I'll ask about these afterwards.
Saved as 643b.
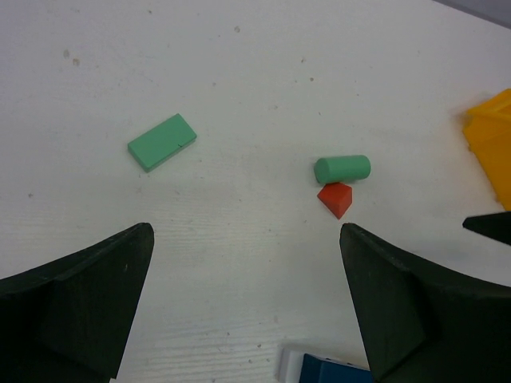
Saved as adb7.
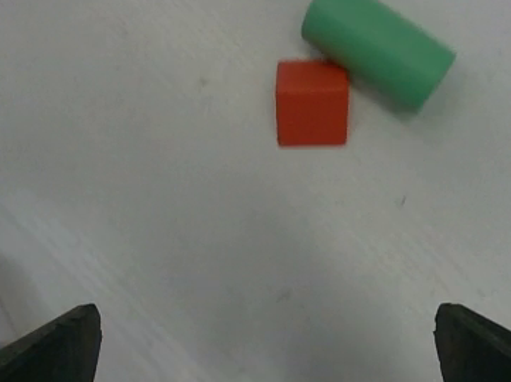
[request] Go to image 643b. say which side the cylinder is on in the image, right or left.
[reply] Right.
